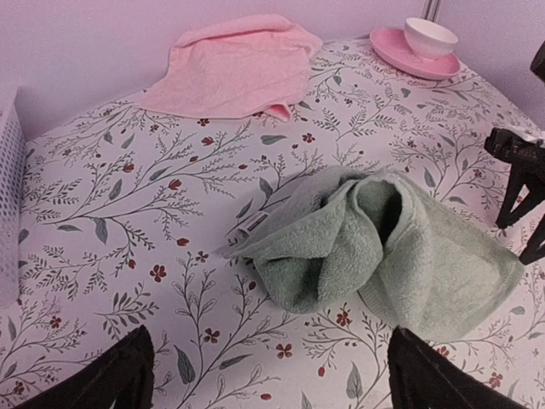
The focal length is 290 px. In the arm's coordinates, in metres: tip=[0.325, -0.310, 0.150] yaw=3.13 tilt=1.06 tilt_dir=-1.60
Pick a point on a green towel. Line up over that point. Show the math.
Green towel: pixel (371, 234)
Where the gripper would land: (267, 366)
Gap right in the image ≈ 0.066 m
Gap up in the image ≈ 0.073 m
Image right, in the arm's axes = (cos(yaw), sin(yaw)) = (cos(3.13), sin(3.13)) = (-1.000, 0.012)
Image up, in the arm's axes = (-sin(yaw), cos(yaw)) = (-0.012, -1.000)
Move = gap right × image right + gap up × image up = 0.066 × (-1.000, 0.012) + 0.073 × (-0.012, -1.000) = (-0.067, -0.072) m
New position = tip + move = (0.325, -0.310) + (-0.067, -0.072) = (0.258, -0.382) m
Length of the move = √((-0.067)² + (-0.072)²) = 0.098 m
Already lined up (within 0.02 m)? 0.098 ≥ 0.02, so no
